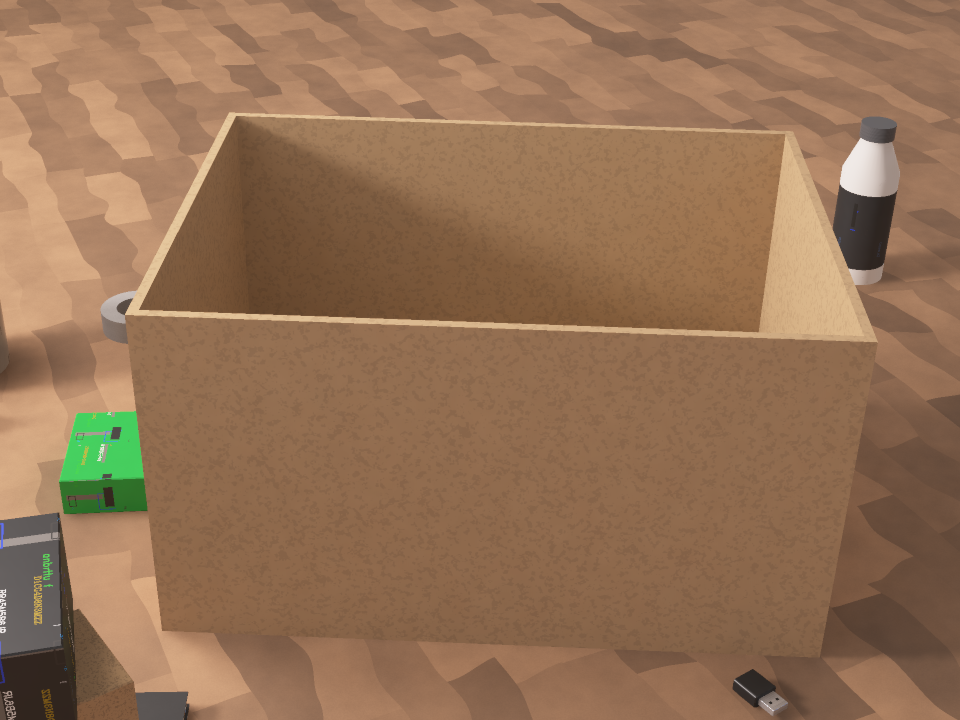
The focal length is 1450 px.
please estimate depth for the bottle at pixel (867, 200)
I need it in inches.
49.6 inches
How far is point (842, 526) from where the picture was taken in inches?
32.5 inches
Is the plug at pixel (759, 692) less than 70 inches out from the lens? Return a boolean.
true
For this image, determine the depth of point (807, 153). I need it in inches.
61.7 inches
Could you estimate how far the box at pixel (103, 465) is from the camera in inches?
38.8 inches
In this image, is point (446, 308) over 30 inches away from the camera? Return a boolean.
true
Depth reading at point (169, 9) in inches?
77.1 inches
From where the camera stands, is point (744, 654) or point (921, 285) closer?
point (744, 654)
